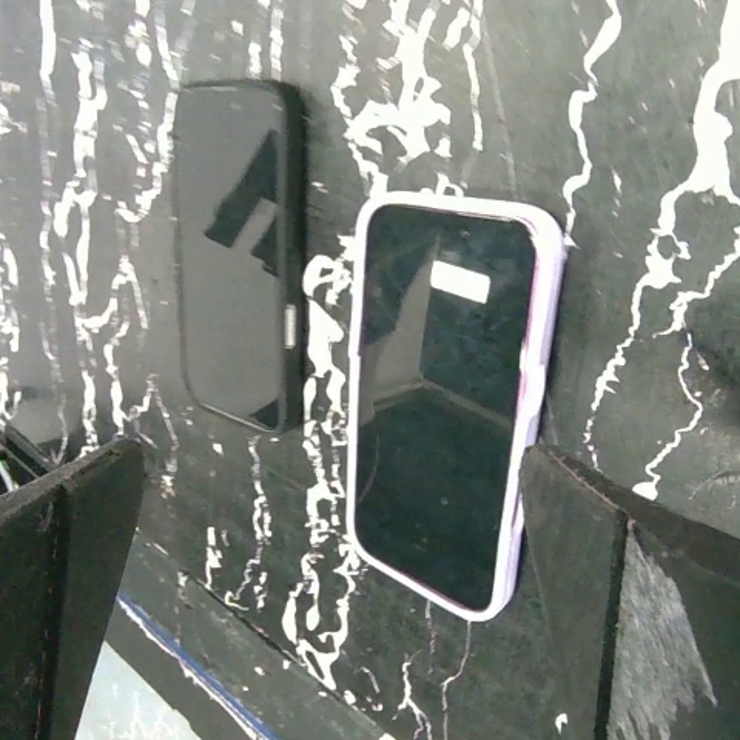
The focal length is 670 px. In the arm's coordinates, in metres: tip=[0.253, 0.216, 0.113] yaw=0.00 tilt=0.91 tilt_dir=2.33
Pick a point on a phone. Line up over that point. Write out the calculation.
Phone: pixel (441, 401)
Where the gripper would land: (520, 376)
Offset right in the picture ≈ -0.031 m
Offset up in the picture ≈ -0.015 m
Picture right, in the arm's axes = (cos(yaw), sin(yaw)) = (cos(0.00), sin(0.00)) = (1.000, 0.000)
Picture up, in the arm's axes = (-sin(yaw), cos(yaw)) = (0.000, 1.000)
Move = offset right × picture right + offset up × picture up = -0.031 × (1.000, 0.000) + (-0.015) × (0.000, 1.000) = (-0.031, -0.015) m
New position = tip + move = (0.253, 0.216) + (-0.031, -0.015) = (0.222, 0.201) m
Length of the move = √((-0.031)² + (-0.015)²) = 0.034 m
Lined up to begin with (within 0.02 m)? 0.034 ≥ 0.02, so no
